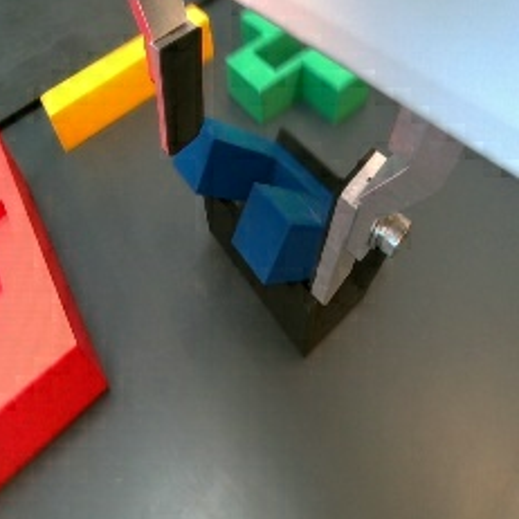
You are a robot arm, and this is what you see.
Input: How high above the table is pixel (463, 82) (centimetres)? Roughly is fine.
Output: 19
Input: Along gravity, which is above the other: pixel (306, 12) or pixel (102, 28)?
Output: pixel (306, 12)
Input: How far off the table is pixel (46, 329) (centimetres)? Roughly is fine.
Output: 5
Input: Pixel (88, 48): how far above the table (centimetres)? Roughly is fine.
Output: 2
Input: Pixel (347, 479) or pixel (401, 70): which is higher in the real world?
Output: pixel (401, 70)
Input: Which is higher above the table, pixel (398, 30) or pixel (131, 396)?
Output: pixel (398, 30)
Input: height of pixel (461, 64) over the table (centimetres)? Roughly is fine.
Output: 19
